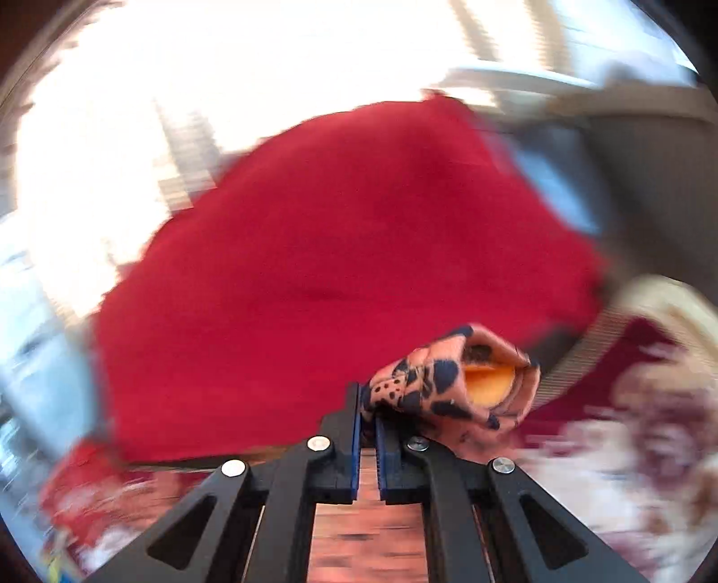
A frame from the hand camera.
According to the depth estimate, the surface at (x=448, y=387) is 8 centimetres from the camera.
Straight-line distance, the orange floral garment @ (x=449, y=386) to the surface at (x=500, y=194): 33 centimetres.
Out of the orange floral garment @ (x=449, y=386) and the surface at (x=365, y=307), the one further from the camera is the surface at (x=365, y=307).
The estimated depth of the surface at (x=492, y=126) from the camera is 34 centimetres.
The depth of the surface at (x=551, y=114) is 38 centimetres.
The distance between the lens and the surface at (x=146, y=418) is 49 centimetres.
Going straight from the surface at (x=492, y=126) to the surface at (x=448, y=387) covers 46 centimetres.
